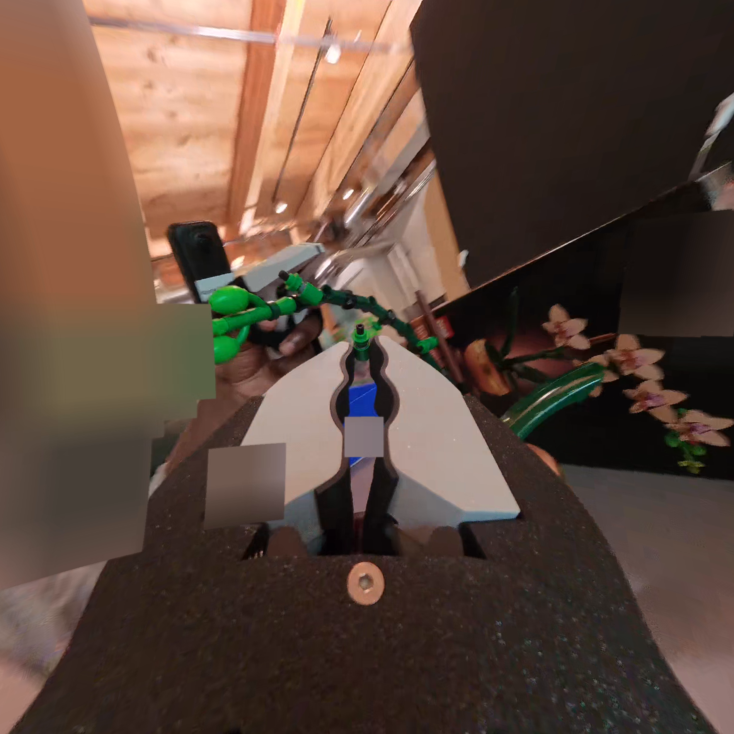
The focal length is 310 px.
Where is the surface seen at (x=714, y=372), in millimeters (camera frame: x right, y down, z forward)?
(213, 4, 190)

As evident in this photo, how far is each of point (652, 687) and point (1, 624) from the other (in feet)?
1.436

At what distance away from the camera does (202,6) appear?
2.174m

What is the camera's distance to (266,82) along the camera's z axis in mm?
2552

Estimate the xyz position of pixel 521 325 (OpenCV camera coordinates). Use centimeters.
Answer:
(13.7, -3.6, 27.5)

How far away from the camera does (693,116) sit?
0.236m

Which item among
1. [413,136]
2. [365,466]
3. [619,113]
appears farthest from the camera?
[413,136]

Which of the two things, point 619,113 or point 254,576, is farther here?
point 619,113

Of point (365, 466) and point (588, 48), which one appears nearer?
point (588, 48)

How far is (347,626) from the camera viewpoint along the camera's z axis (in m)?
0.045

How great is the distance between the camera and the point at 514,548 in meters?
0.057

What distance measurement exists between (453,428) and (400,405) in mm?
16

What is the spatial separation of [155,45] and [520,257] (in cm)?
331.9

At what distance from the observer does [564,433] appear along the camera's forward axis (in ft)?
0.938

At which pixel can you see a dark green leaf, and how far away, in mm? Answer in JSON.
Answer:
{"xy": [559, 392], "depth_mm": 208}

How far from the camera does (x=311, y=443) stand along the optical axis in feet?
0.257

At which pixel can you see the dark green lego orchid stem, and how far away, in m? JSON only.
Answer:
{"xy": [358, 304], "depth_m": 0.171}

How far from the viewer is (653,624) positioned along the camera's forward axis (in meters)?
0.155

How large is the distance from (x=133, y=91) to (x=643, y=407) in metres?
3.705
